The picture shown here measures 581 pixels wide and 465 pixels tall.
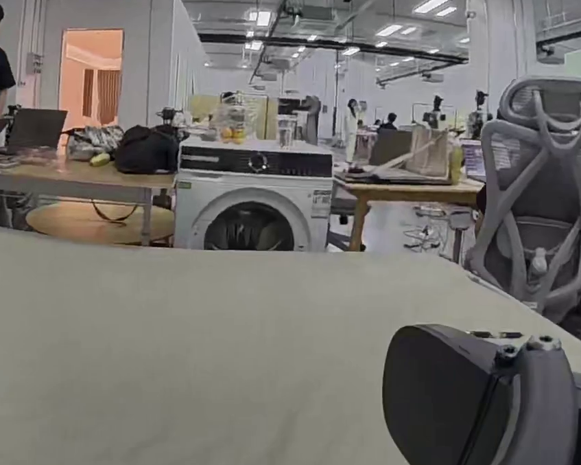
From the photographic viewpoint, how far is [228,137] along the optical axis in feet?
5.124

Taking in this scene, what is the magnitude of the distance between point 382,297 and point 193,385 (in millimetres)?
530

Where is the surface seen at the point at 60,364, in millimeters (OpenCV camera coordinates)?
(-323, 217, 502)

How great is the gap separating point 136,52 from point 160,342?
6155mm

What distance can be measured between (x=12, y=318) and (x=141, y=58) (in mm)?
6082

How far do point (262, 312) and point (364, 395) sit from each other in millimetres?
305

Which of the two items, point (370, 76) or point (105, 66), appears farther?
point (370, 76)

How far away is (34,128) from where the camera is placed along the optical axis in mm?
1355

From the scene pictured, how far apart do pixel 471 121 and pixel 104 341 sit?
5.531 meters

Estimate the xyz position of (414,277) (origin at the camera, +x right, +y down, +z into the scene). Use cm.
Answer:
(34.6, 13.1, 107.4)

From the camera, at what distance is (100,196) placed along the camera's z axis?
1257 mm

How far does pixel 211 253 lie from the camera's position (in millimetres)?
1141

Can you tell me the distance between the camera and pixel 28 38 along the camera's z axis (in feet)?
15.152

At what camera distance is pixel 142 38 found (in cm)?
543.0

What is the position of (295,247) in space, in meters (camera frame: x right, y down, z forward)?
(0.020, 0.059, 1.554)

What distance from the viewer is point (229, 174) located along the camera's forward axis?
1414 millimetres

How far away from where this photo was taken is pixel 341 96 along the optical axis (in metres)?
8.145

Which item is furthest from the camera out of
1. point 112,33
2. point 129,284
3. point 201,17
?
point 201,17

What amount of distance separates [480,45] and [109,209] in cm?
652.1

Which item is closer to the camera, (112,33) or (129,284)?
(129,284)

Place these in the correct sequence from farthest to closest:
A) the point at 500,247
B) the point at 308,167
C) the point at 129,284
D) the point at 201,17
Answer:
the point at 201,17, the point at 308,167, the point at 500,247, the point at 129,284

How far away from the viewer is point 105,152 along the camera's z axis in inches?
56.50

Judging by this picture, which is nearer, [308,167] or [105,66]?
[308,167]
